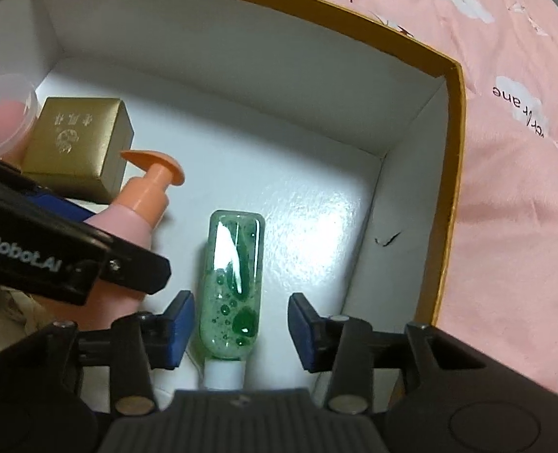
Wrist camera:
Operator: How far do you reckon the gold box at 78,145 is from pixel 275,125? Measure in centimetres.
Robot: 13.7 centimetres
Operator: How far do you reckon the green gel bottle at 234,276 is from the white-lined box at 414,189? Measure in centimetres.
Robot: 10.5 centimetres
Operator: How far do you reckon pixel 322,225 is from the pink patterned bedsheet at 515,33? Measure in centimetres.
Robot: 57.4 centimetres
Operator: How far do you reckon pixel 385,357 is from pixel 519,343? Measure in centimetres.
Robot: 15.4 centimetres
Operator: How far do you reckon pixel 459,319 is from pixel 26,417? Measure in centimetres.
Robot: 20.2 centimetres
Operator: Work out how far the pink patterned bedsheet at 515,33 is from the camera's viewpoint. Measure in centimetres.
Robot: 47.9 centimetres
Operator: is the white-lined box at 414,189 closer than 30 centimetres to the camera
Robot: yes
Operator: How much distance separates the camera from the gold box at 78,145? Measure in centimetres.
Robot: 19.0 centimetres
